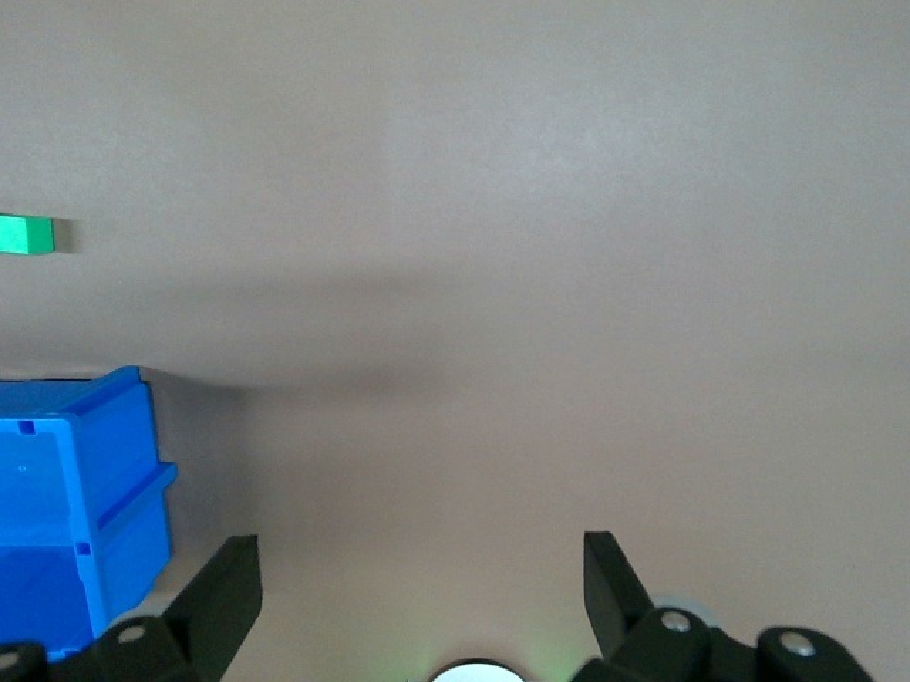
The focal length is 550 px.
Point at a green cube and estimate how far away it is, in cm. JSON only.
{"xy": [26, 235], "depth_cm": 52.1}
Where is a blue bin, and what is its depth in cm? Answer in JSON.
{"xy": [83, 476], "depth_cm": 46.9}
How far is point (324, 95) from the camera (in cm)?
52.4
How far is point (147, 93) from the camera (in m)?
0.526
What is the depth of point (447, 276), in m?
0.564
